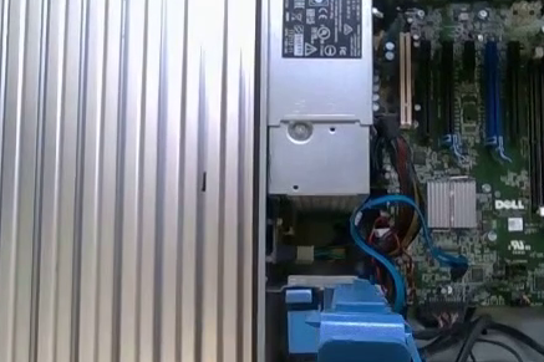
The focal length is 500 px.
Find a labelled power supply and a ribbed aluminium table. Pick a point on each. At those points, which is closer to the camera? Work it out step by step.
Labelled power supply: pixel (318, 64), depth ≈ 30.7 cm
Ribbed aluminium table: pixel (116, 200), depth ≈ 46.4 cm
Compare the depths: 30.7 < 46.4
Closer to the camera: labelled power supply
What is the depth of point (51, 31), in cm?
47.5
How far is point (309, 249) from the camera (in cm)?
36.8
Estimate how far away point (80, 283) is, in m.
0.457
